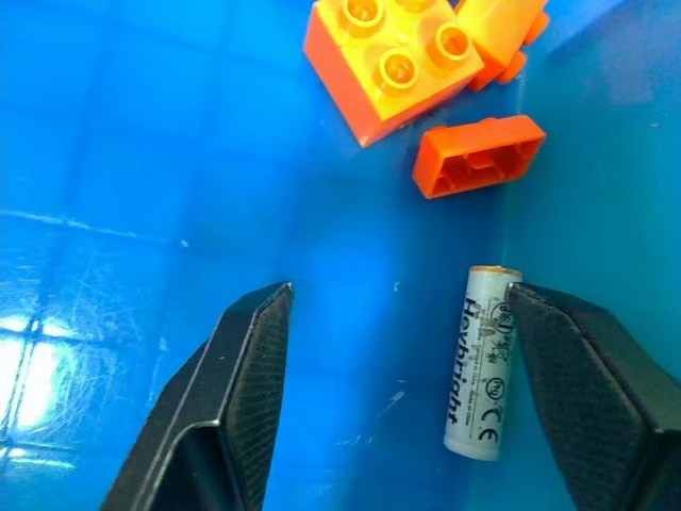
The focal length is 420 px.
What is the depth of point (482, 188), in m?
0.126
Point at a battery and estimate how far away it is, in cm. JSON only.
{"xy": [485, 362], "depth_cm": 11.2}
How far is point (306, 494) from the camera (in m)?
0.112
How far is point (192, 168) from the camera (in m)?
0.117
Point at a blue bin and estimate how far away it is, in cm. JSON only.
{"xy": [128, 159], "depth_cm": 11.4}
